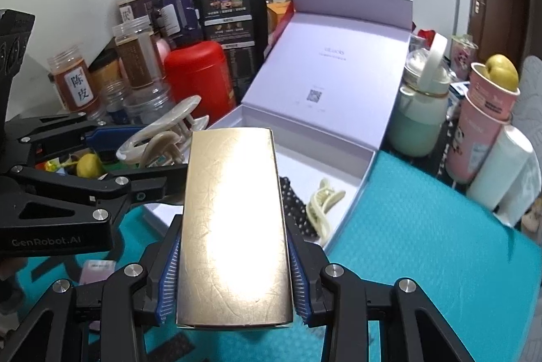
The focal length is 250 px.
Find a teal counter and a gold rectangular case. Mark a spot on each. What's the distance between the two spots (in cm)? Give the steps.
Teal counter: at (424, 244), depth ≈ 22.2 cm
Gold rectangular case: at (235, 227), depth ≈ 10.0 cm
Difference across the image ≈ 23.7 cm
Depth difference = 22.2 − 10.0 = 12.2 cm
Distance = √(difference across the image² + depth difference²) = √(23.7² + 12.2²) = 26.7 cm
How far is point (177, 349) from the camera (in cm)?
19.0
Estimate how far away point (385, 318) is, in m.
0.060
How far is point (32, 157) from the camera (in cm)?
12.1
